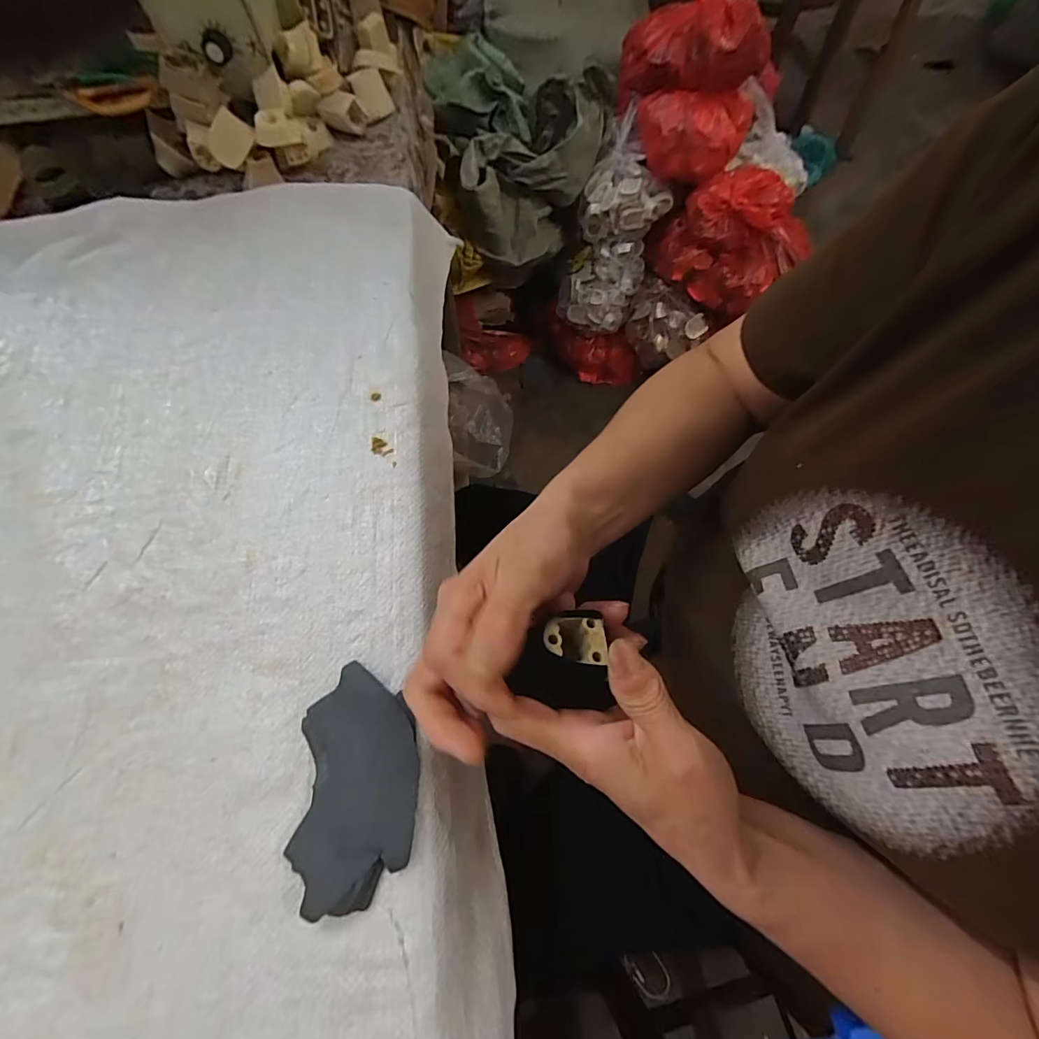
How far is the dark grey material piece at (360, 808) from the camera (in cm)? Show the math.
Endpoints: (356, 661), (320, 920)
True size ≈ 16.3 cm
Size in pixels = √((356 - 320)² + (920 - 661)²) = 261 px
Focal length ≈ 480 px
Distance = focal length · true size / size in pixels = 480 · 16.3 / 261 = 30.0 cm
